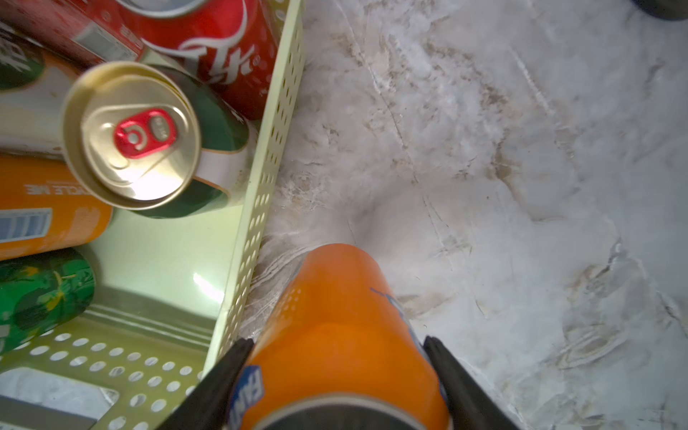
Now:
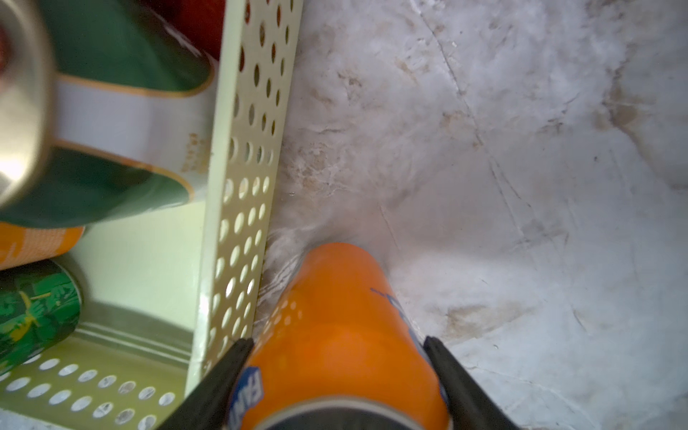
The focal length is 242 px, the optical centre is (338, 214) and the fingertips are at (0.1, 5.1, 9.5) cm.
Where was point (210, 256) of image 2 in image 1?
[239, 253]
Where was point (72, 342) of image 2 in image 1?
[80, 321]
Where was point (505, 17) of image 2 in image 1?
[433, 102]
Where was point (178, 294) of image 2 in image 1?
[184, 282]
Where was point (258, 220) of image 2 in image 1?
[259, 224]
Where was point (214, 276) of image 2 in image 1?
[239, 270]
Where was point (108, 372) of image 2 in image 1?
[115, 345]
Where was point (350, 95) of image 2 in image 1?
[330, 140]
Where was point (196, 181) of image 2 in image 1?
[234, 197]
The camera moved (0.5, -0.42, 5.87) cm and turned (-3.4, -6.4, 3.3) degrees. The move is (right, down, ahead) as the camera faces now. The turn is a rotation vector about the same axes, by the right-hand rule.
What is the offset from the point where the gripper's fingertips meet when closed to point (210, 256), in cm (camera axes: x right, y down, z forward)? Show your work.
Match in image 1: (239, 253)
Lens distortion: small
Corrected for the turn = (239, 253) rotated by (3.4, 6.4, -3.3) degrees = (272, 242)
Shift in x = 272 - 210 = 62 px
Pixels from centre = 272 - 338 = -66 px
Depth = (focal length * move right - pixels from centre * move ahead) / shift = (242 * 0.5 - (-66) * 5.87) / 62 = (121 - (-387.42)) / 62 = 508.42 / 62 = 8.2 cm
Right of the camera = (x - centre x) * depth / focal length = (210 - 338) * 8.2 / 242 = -4.3 cm
Down from the camera = (y - centre y) * depth / focal length = (256 - 214) * 8.2 / 242 = 1.4 cm
From the fingertips = (right, down, depth) - fingertips = (-4.3, 1.4, 8.2) - (0.1, 5.1, 9.5) = (-4.4, -3.7, -1.3) cm
Between the fingers? no
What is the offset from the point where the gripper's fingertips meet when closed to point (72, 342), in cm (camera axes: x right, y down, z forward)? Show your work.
Match in image 1: (80, 321)
Lens distortion: small
Corrected for the turn = (80, 321) rotated by (3.4, 6.4, -3.3) degrees = (142, 307)
Shift in x = 142 - 72 = 70 px
Pixels from centre = 142 - 338 = -196 px
Depth = (focal length * move right - pixels from centre * move ahead) / shift = (242 * 0.5 - (-196) * 5.87) / 70 = (121 - (-1150.52)) / 70 = 1271.52 / 70 = 18.2 cm
Right of the camera ~ -20.1 cm
Down from the camera ~ 9.0 cm
From the fingertips = (right, down, depth) - fingertips = (-20.1, 9.0, 18.2) - (0.1, 5.1, 9.5) = (-20.2, 3.9, 8.7) cm
Between the fingers? no
